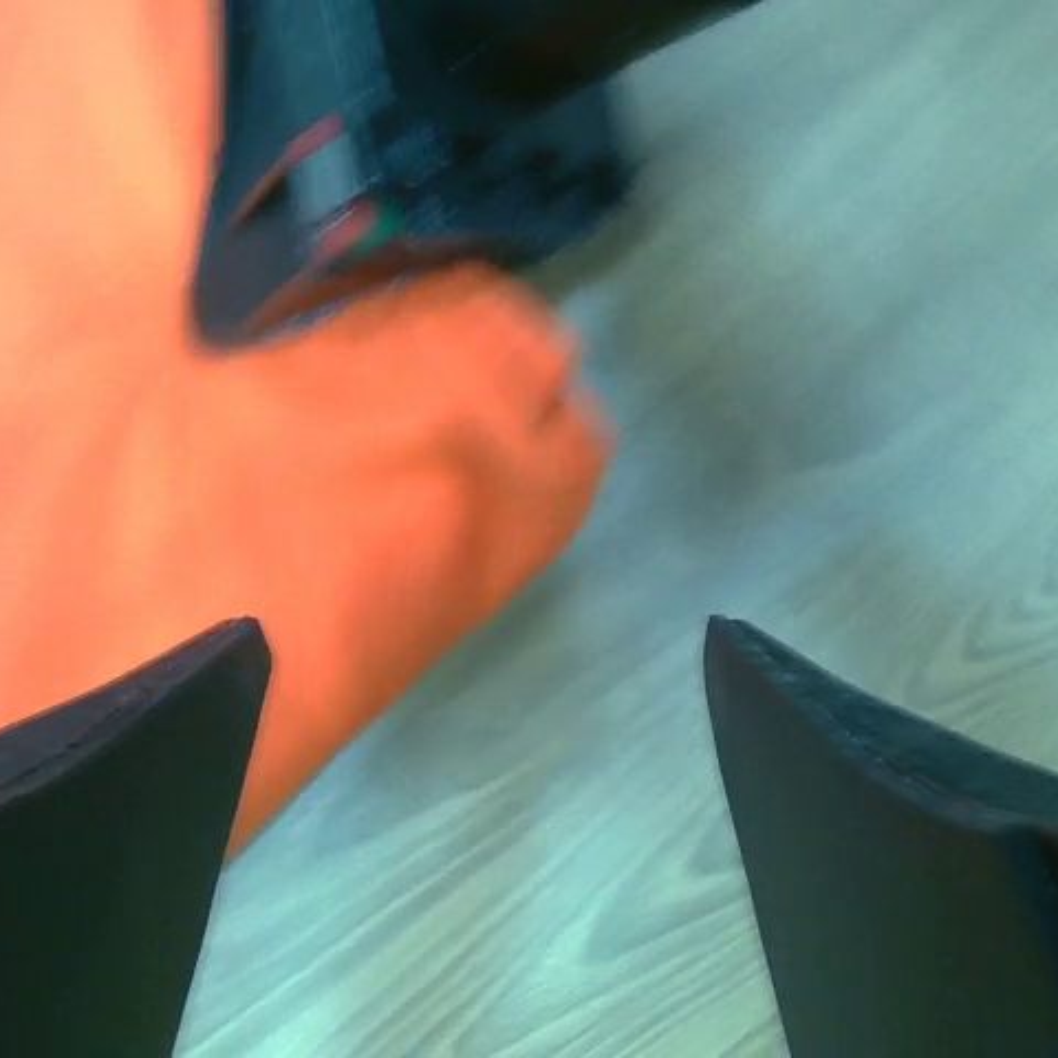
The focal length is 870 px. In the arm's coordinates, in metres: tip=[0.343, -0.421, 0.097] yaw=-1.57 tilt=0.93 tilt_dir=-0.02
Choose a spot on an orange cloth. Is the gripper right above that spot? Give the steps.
Orange cloth: pixel (54, 490)
Going straight down, the gripper lands at: (485, 617)
Error right in the picture ≈ -0.109 m
Error up in the picture ≈ 0.032 m
Picture right, in the arm's axes = (cos(yaw), sin(yaw)) = (cos(-1.57), sin(-1.57)) = (0.001, -1.000)
Picture up, in the arm's axes = (-sin(yaw), cos(yaw)) = (1.000, 0.001)
Move = error right × picture right + error up × picture up = -0.109 × (0.001, -1.000) + 0.032 × (1.000, 0.001) = (0.032, 0.109) m
Goal = tip + move = (0.343, -0.421) + (0.032, 0.109) = (0.375, -0.312) m
Length of the move = √(0.032² + 0.109²) = 0.114 m
Lined up (within 0.02 m)? 0.114 ≥ 0.02, so no
